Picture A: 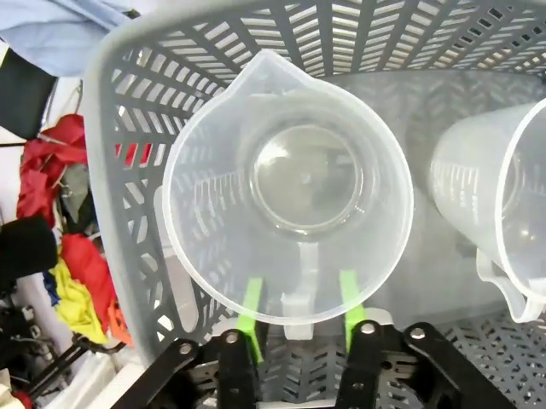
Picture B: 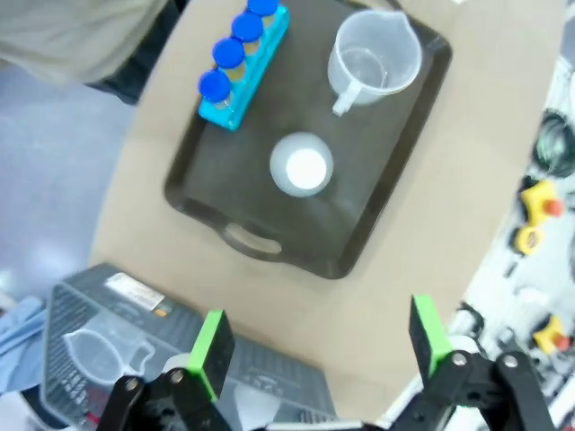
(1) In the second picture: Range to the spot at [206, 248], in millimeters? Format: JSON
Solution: {"answer_mm": 473}
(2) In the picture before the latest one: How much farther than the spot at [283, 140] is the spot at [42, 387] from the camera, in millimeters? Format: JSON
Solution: {"answer_mm": 762}
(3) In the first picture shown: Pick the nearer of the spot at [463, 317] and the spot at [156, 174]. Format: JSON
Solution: {"answer": "spot at [156, 174]"}
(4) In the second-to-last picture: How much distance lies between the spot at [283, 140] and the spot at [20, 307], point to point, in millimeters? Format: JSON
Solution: {"answer_mm": 2457}
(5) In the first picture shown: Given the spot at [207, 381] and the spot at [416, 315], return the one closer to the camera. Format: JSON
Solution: {"answer": "spot at [207, 381]"}
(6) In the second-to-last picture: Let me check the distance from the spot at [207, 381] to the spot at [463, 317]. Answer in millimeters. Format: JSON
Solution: {"answer_mm": 222}
